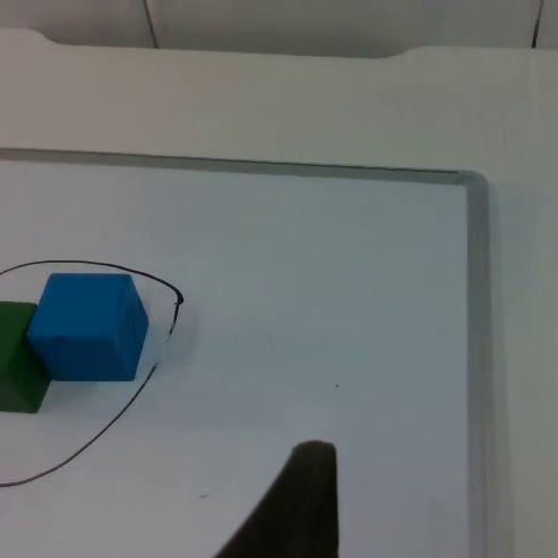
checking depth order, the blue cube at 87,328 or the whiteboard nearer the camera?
The blue cube.
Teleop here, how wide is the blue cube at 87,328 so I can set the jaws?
75 millimeters.
